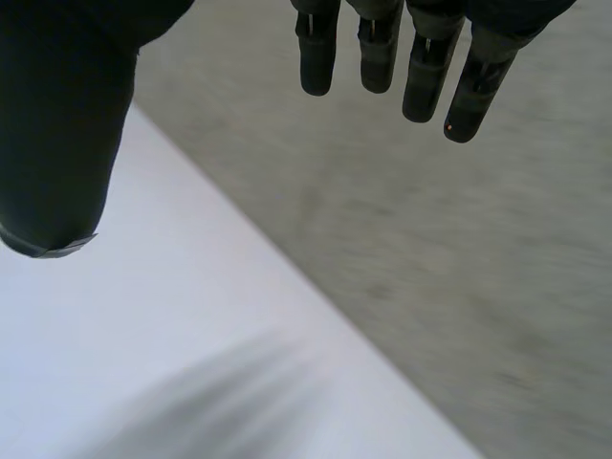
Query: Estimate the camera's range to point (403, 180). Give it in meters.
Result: 0.560 meters.
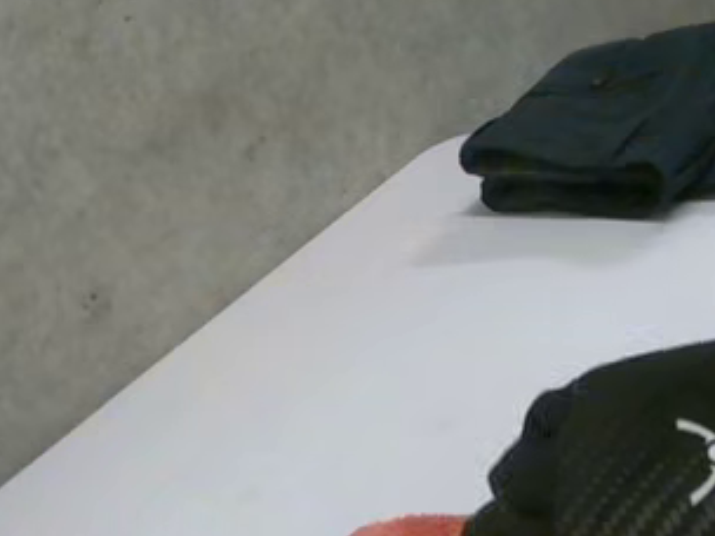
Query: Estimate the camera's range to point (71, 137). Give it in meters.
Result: 0.743 meters.
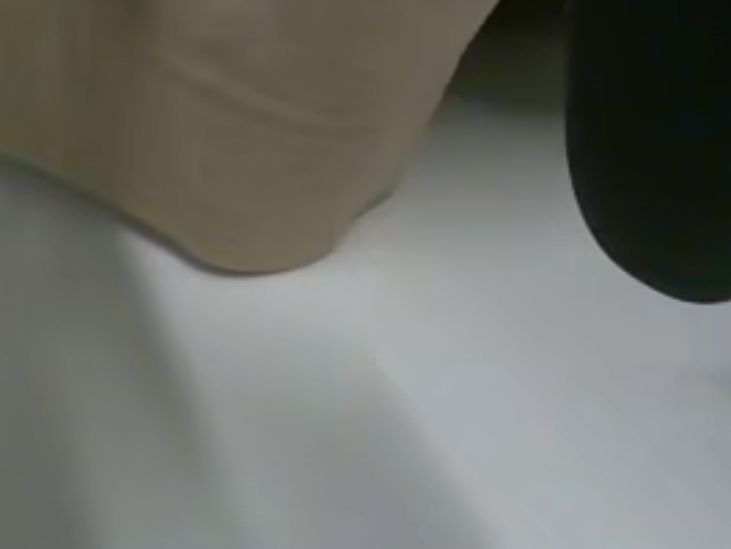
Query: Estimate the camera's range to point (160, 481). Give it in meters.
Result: 0.295 meters.
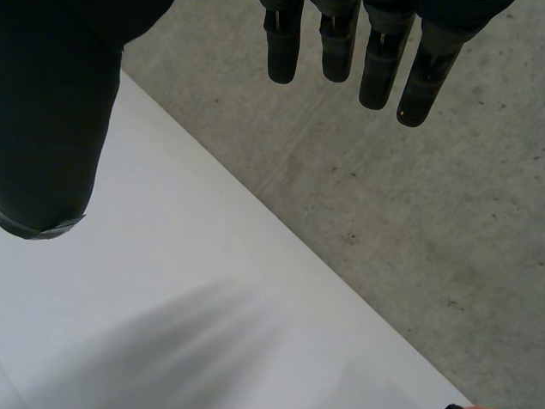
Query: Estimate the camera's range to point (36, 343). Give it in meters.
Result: 0.211 meters.
